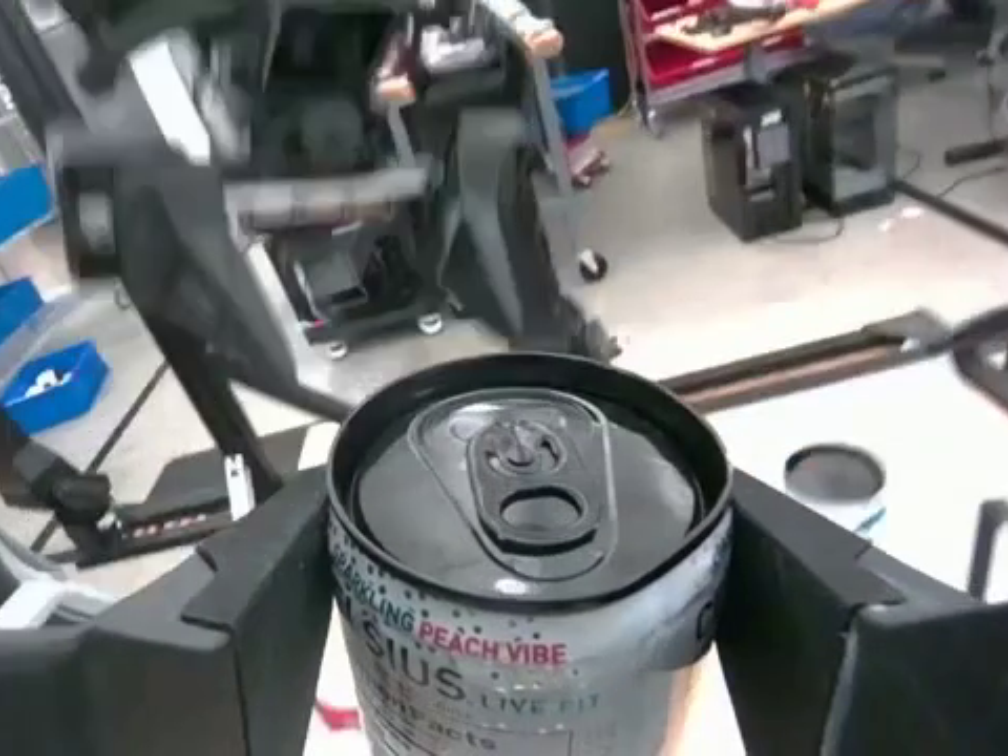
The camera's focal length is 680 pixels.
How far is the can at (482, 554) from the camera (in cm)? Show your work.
Physical size ≈ 4.8 cm
Opposite edges: (330, 554), (727, 554)
Size in the image = 727 − 330 = 397 px
Distance = focal length × physical size / size in the image = 680 × 4.8 / 397 = 8.2 cm
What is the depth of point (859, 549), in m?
0.073
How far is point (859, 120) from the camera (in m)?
2.597
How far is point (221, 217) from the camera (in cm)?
22.5
